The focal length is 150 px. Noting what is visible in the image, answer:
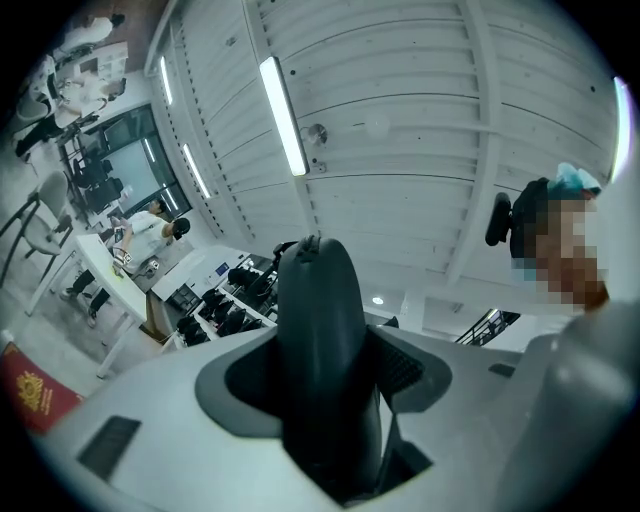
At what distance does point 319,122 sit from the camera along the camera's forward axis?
1277 millimetres

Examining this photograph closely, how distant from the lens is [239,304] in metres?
1.382

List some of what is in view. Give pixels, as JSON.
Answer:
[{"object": "case", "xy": [321, 300]}]

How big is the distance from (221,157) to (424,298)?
12.836 feet

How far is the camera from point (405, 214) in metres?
1.535

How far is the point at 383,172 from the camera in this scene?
1.365 m

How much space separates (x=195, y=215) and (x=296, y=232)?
3.457 metres

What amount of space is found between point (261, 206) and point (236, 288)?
1.543 meters

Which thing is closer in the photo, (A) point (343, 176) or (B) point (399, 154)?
(B) point (399, 154)

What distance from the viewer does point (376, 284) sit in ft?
6.391

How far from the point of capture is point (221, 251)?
4.398m

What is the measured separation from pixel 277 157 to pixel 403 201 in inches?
65.94

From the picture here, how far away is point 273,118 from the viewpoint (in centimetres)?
141.8

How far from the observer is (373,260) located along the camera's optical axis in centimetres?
219.8

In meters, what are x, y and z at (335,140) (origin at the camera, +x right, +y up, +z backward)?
(0.123, 1.184, -1.352)

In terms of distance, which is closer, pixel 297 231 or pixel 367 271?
pixel 367 271

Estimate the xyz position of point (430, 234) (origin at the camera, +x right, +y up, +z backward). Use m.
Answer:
(1.226, 0.227, -1.521)

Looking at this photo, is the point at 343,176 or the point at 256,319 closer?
the point at 256,319
